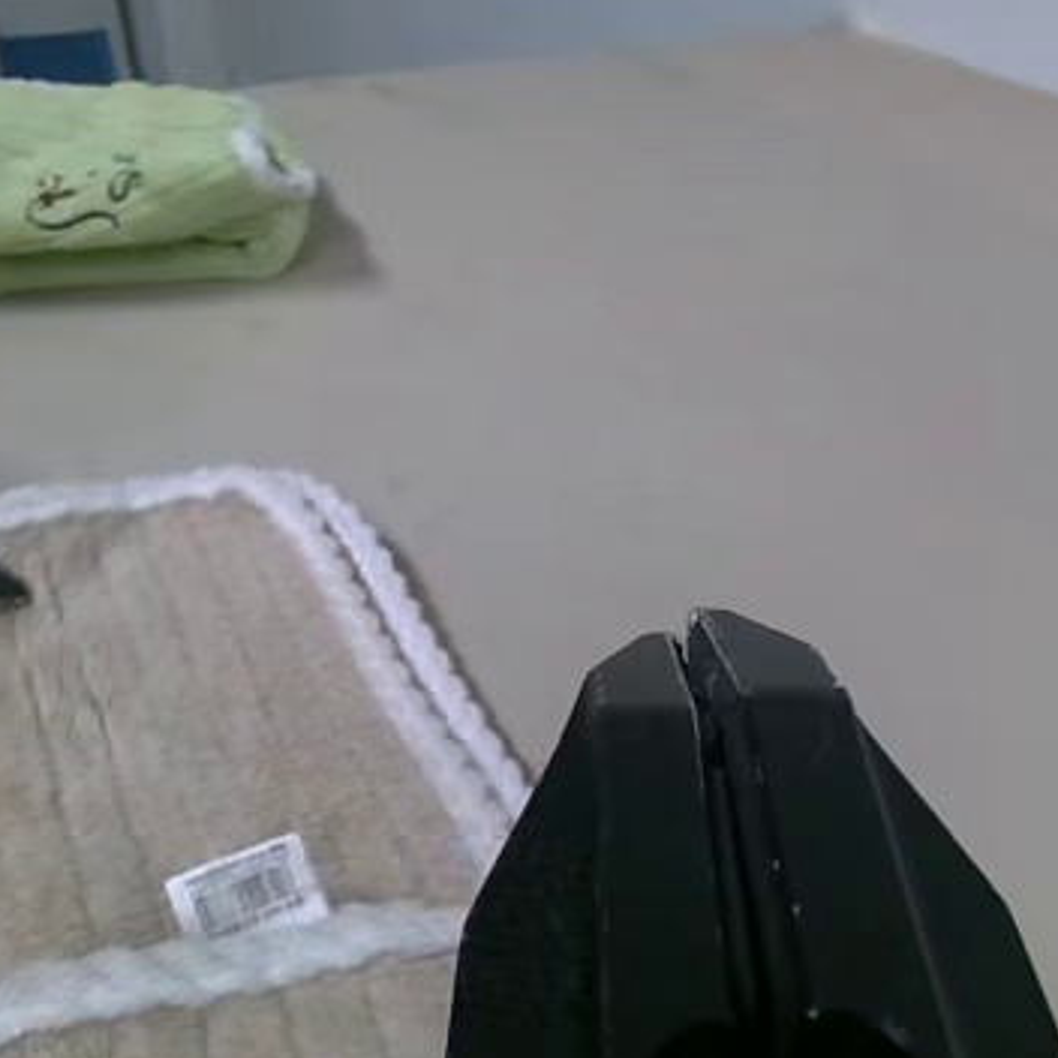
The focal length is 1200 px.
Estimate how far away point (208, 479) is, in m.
0.332
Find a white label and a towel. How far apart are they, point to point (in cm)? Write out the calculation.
White label: pixel (253, 888), depth: about 21.6 cm
Towel: pixel (22, 181), depth: about 44.4 cm
Difference across the image: about 25.4 cm
Depth difference = 44.4 - 21.6 = 22.8 cm
Distance = sqrt(difference across the image^2 + depth difference^2) = sqrt(25.4^2 + 22.8^2) = 34.1 cm
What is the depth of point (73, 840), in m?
0.226
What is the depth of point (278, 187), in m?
0.450
